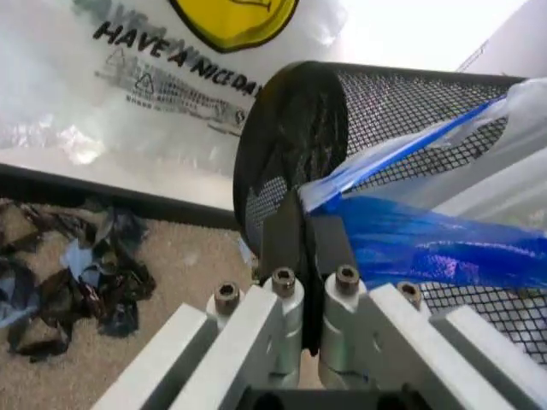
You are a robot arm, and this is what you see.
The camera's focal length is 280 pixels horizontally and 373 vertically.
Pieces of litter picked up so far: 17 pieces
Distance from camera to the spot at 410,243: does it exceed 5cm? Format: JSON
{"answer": true}

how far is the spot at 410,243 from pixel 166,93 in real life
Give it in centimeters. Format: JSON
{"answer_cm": 26.1}

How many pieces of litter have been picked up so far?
17 pieces

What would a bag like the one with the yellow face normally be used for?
Carrying shopping.

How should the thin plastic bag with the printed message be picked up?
Gently, so it doesn't tear.

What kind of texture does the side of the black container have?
It has an open mesh pattern with many small holes.

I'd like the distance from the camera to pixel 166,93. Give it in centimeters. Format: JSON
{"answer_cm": 29.0}

